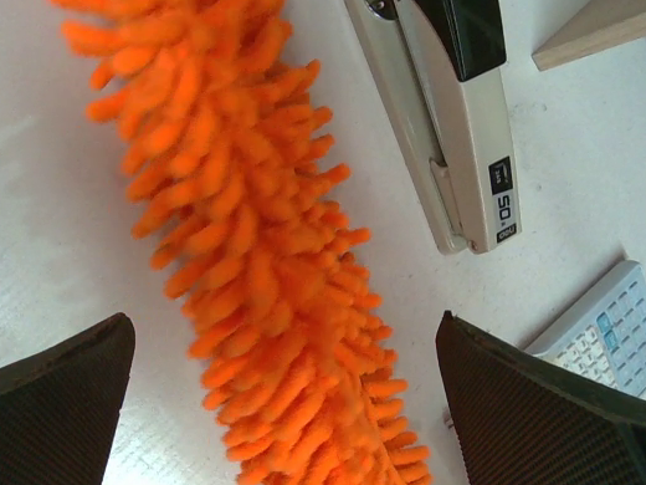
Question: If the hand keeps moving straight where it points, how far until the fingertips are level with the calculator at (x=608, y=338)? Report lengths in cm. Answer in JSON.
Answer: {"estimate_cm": 7.0}

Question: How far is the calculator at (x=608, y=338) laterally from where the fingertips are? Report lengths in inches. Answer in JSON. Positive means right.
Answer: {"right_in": 7.6}

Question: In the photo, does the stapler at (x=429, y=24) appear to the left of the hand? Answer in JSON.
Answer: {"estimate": false}

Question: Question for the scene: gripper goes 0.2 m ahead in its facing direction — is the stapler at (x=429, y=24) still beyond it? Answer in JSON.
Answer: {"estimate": false}

